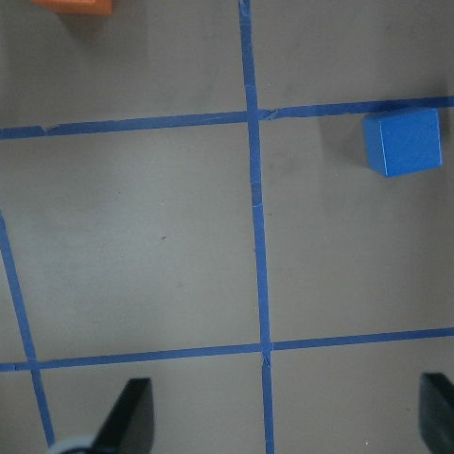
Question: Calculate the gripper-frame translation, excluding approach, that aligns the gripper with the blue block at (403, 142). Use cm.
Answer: Right 11.3 cm and up 10.4 cm

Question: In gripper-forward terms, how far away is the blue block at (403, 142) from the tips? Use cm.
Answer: 21.5 cm

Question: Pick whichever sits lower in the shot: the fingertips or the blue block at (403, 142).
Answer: The fingertips

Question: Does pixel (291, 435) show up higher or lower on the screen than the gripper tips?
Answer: Lower

